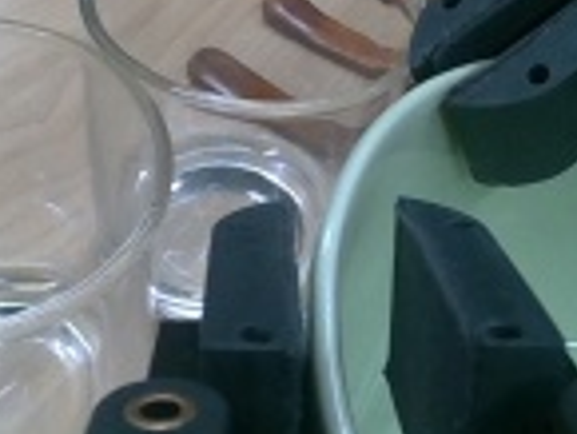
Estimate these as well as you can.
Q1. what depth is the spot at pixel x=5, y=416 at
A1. Estimated at 144 millimetres.

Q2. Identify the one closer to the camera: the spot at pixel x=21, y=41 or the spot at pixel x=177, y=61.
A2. The spot at pixel x=21, y=41 sits closer.

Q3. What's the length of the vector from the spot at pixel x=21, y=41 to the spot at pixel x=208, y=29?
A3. Roughly 68 millimetres.

